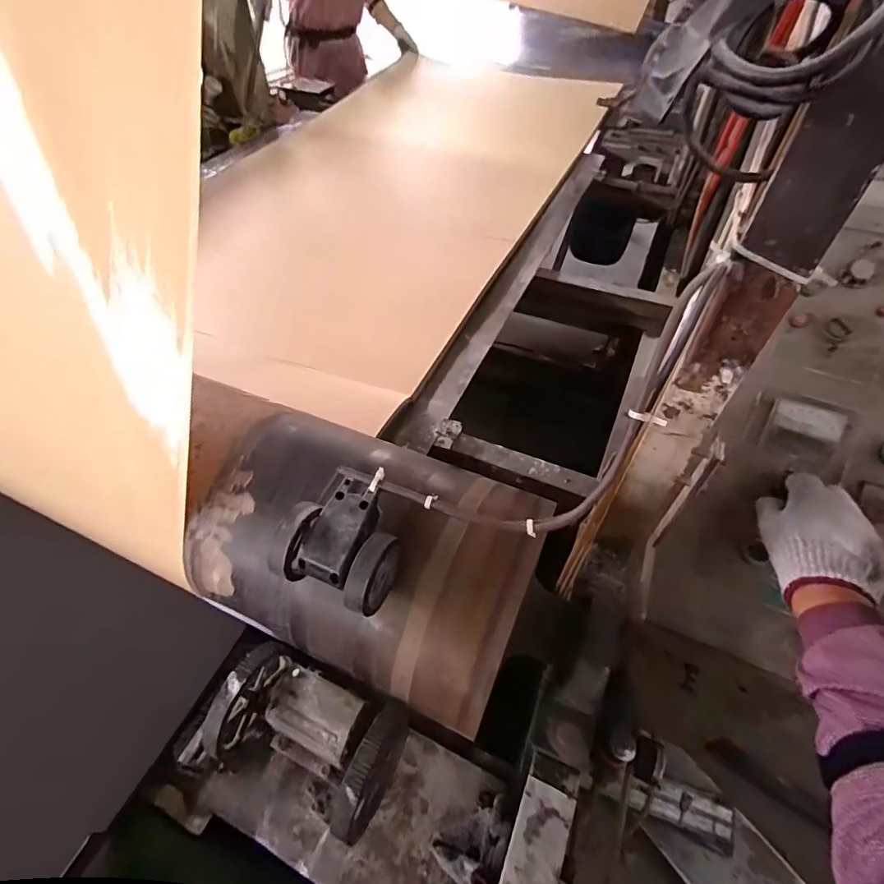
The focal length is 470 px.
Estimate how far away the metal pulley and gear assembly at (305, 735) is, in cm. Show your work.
Edge pixels: (218, 690), (391, 784)
Physical size: about 17.7 cm
Size in the image = sqrt((391 - 218)^2 + (784 - 690)^2) = 197 px
Distance from the camera = focal length * physical size / size in the image = 470 * 17.7 / 197 = 42.2 cm
